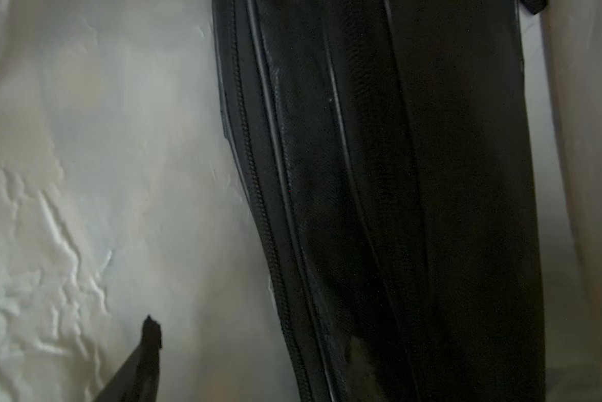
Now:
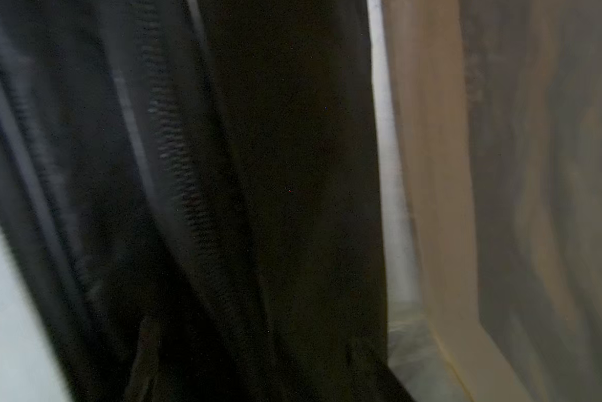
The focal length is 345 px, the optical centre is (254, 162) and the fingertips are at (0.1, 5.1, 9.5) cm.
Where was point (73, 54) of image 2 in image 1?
[302, 58]
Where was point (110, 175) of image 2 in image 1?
[318, 145]
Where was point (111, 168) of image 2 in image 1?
[320, 141]
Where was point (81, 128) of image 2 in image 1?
[303, 111]
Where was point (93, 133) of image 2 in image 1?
[310, 115]
